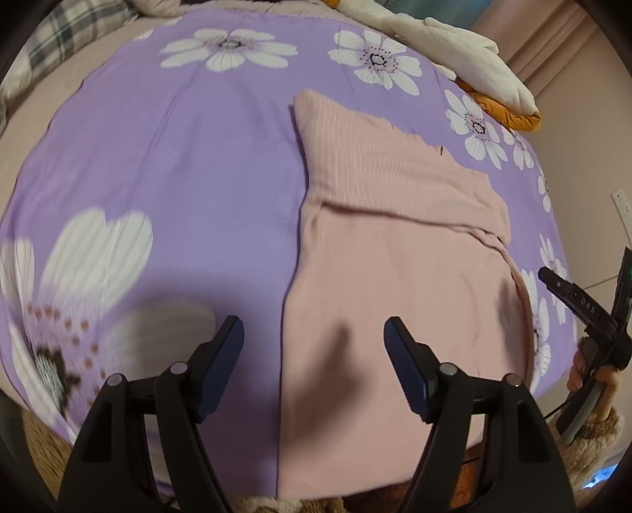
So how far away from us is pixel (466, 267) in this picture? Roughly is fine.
~0.23 metres.
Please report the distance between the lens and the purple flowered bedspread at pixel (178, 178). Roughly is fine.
~0.16 metres.
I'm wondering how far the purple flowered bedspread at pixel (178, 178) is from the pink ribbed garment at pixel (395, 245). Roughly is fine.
~0.19 metres.
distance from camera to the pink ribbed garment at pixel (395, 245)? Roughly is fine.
~0.20 metres.
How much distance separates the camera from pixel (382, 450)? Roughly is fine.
~0.13 metres.
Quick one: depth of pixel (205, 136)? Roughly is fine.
~0.18 metres.
